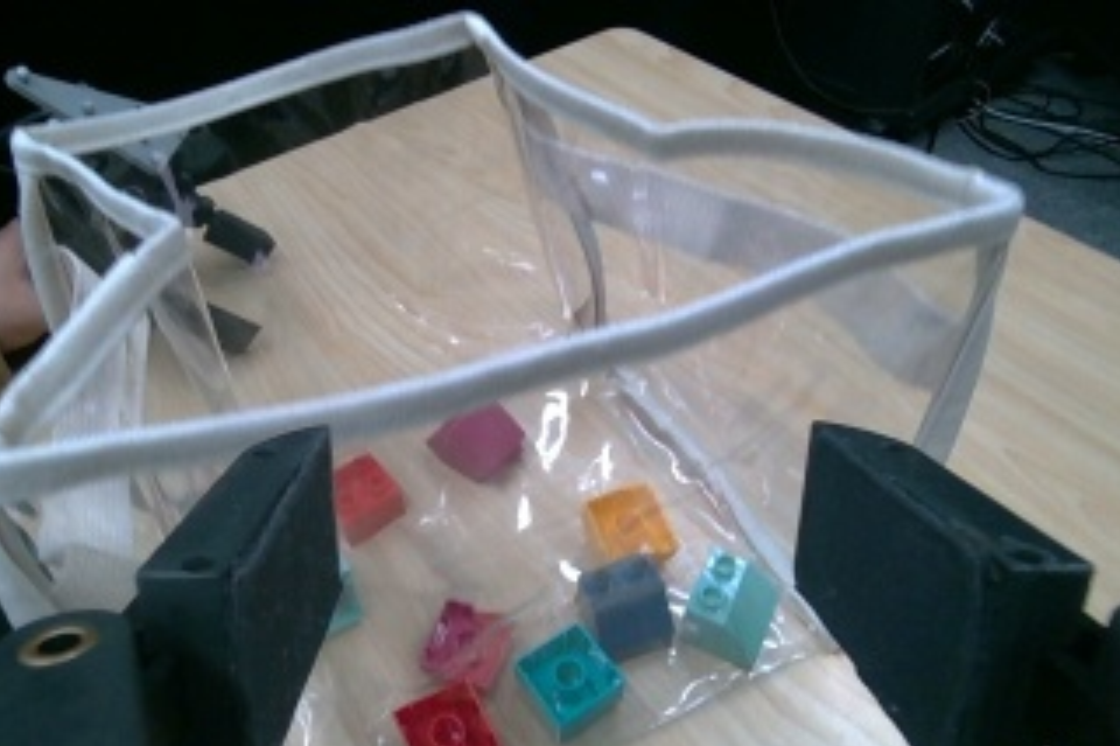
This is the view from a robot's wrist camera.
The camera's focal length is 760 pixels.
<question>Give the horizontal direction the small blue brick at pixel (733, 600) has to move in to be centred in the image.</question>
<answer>Left.</answer>
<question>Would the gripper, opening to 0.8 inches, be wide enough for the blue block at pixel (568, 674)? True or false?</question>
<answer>False.</answer>
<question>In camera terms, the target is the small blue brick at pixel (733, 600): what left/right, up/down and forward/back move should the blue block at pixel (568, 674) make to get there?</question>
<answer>2.6 inches right, 1.1 inches up, 0.0 inches forward.</answer>
